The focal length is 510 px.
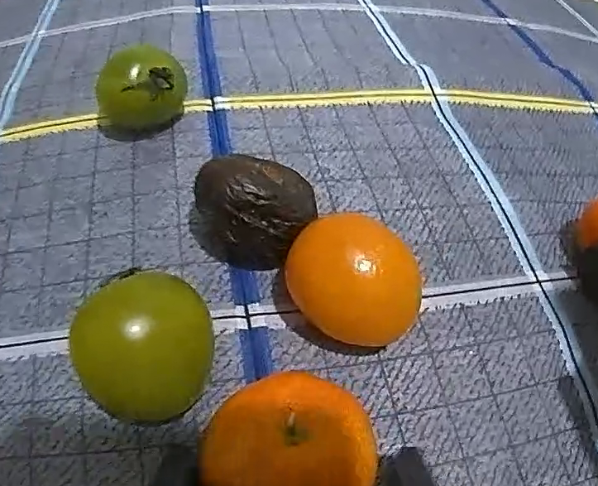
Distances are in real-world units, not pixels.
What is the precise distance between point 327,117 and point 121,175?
0.298 feet

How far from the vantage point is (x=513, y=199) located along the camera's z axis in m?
0.20

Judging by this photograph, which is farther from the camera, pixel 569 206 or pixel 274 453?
pixel 569 206

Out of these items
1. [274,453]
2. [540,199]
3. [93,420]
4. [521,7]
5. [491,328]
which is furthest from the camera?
[521,7]

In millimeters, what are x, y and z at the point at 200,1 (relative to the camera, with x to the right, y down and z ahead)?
(-61, -156, 294)

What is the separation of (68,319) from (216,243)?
0.05 m

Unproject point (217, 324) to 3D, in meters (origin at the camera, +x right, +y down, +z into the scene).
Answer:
(-0.024, 0.024, 0.149)

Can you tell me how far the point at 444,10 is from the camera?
0.32 meters

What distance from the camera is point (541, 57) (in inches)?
11.44

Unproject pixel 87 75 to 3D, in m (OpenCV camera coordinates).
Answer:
(-0.106, -0.089, 0.234)

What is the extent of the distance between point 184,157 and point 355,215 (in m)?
0.09

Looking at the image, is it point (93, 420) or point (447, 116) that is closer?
point (93, 420)

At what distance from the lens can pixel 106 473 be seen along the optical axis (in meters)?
0.12

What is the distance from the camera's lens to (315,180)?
0.632 feet

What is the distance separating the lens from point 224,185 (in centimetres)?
14.4

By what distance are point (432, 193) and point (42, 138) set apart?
16.7 centimetres

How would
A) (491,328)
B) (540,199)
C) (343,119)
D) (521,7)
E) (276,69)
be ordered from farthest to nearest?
(521,7) > (276,69) > (343,119) > (540,199) > (491,328)

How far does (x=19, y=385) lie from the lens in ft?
0.43

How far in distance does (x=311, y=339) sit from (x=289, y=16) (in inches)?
8.38

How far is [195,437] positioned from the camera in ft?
0.41

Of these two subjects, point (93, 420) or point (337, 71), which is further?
point (337, 71)

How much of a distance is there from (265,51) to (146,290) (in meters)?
0.18

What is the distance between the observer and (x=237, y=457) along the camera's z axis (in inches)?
3.80
